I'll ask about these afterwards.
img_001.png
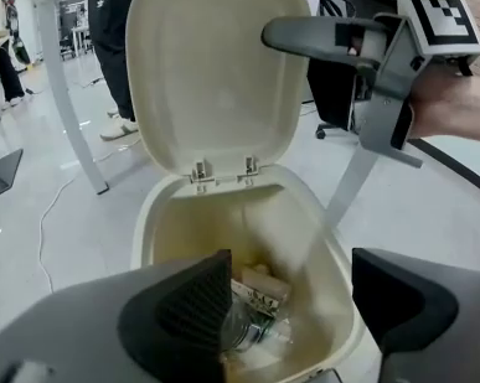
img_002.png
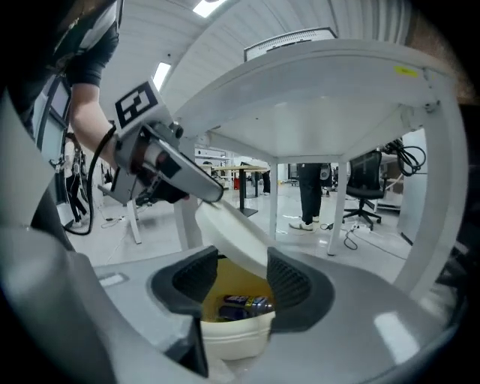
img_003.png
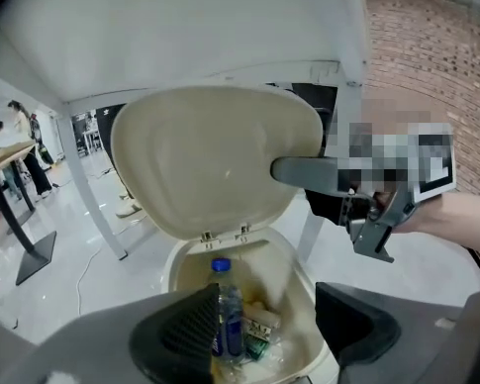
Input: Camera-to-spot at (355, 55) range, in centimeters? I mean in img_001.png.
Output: 10 centimeters
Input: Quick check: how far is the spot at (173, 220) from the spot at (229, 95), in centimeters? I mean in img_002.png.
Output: 182 centimeters
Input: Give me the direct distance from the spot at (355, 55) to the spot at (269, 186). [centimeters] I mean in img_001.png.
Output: 19 centimeters
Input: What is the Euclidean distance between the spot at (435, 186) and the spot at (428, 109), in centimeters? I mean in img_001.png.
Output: 127 centimeters
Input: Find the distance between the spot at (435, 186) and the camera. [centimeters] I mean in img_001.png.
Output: 78 centimeters
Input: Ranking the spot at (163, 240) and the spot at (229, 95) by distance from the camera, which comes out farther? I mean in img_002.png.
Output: the spot at (163, 240)
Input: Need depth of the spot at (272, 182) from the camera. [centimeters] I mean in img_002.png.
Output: 88 centimeters
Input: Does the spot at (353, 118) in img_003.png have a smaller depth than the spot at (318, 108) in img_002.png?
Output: no
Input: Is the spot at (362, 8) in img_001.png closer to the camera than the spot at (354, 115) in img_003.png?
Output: no
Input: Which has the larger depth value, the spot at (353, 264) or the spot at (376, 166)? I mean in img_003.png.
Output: the spot at (353, 264)
